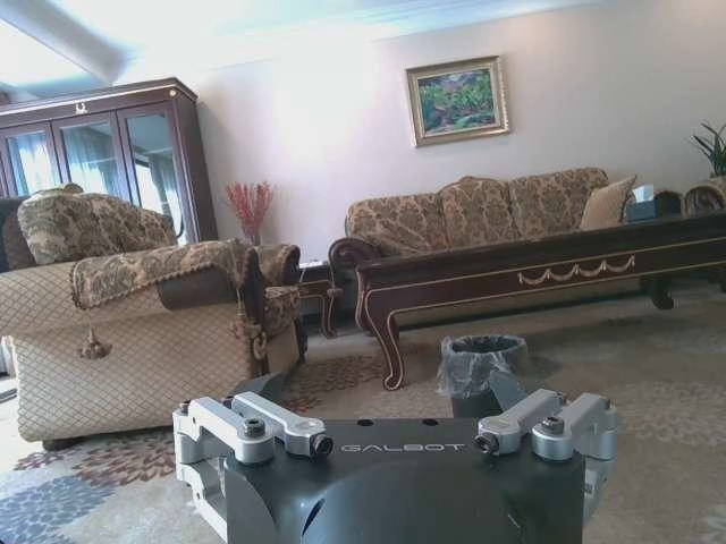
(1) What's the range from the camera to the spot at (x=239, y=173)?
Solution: Roughly 375.7 cm.
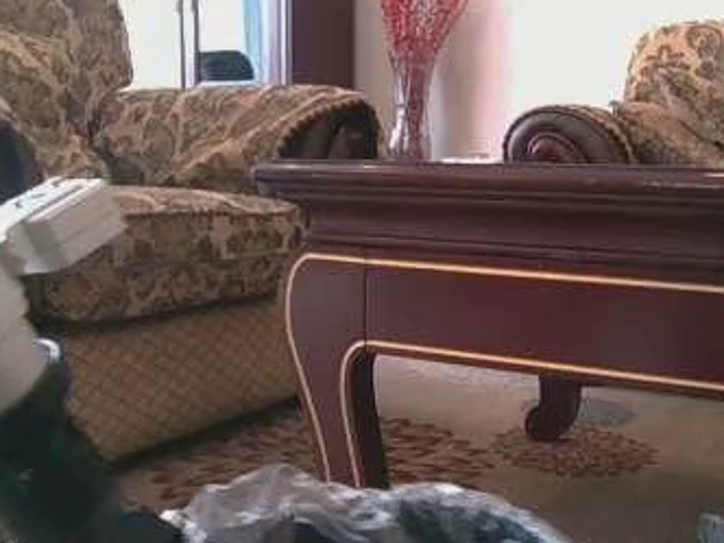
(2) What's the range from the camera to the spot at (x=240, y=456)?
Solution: Roughly 149.1 cm.
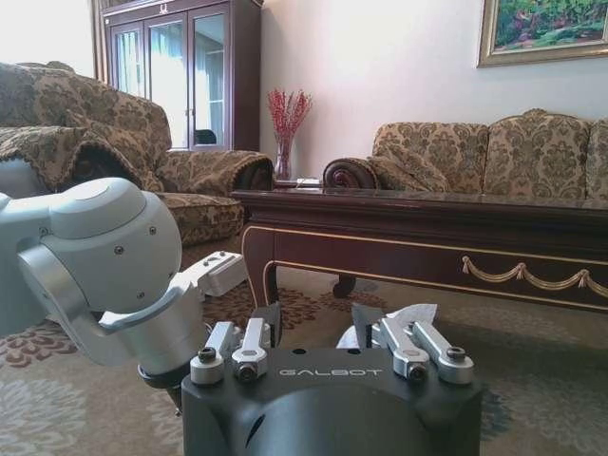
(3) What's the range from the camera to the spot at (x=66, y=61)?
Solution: Roughly 333.4 cm.
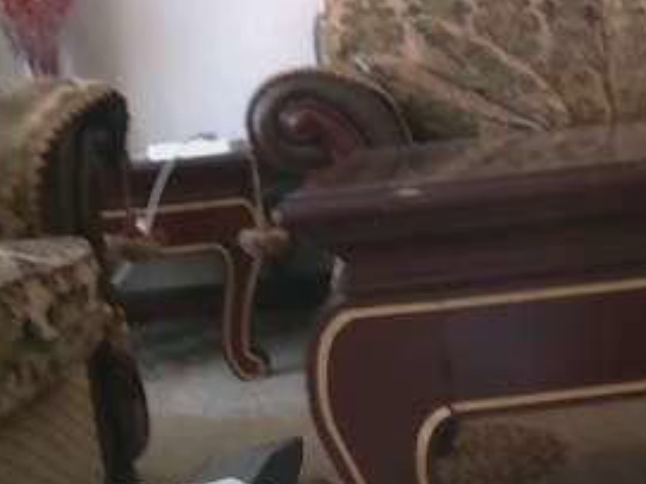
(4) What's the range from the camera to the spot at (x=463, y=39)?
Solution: Roughly 198.8 cm.
